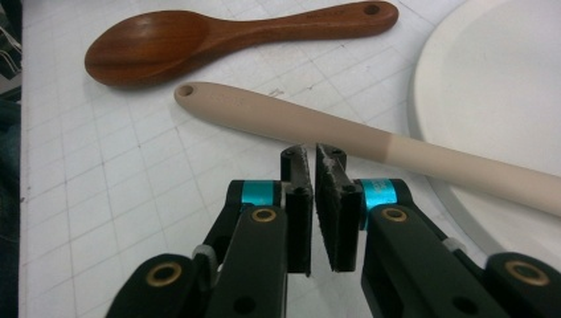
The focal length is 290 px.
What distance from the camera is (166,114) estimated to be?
183 mm

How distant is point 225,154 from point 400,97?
0.10m

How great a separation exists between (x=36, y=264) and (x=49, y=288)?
17mm

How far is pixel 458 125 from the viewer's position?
0.442 ft

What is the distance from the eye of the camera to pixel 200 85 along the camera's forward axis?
17.0 cm

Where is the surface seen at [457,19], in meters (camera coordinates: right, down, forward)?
(0.104, -0.082, 0.168)

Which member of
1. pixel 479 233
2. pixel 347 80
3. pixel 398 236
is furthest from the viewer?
pixel 347 80

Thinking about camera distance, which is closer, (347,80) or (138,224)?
(138,224)

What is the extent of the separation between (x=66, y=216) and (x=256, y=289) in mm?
159

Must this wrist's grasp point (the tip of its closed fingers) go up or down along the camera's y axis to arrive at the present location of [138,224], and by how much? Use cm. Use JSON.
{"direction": "down", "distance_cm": 2.8}

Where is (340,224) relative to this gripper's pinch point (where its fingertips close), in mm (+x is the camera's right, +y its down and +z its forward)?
(6, 10, -39)

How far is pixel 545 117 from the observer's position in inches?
5.09

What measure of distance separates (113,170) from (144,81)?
0.194 ft

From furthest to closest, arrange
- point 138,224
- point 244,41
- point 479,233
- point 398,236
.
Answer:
point 244,41, point 138,224, point 479,233, point 398,236

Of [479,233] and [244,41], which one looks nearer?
[479,233]

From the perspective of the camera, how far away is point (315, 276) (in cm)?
12.3

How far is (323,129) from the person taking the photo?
0.421 ft

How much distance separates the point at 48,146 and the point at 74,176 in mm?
38

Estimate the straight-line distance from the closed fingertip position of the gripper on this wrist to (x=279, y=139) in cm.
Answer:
4.5

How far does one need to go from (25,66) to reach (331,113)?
255mm

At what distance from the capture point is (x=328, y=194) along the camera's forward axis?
0.261ft

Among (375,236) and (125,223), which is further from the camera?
(125,223)

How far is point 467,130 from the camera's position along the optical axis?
5.22 inches

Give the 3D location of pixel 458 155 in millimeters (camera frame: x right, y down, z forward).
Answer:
(74, -1, 118)

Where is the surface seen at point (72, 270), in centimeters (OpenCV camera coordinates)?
(-10.4, 5.6, 14.2)

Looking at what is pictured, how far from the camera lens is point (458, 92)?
0.14 meters

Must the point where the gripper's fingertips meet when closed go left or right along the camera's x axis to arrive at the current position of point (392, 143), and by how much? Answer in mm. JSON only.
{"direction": "right", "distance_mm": 39}
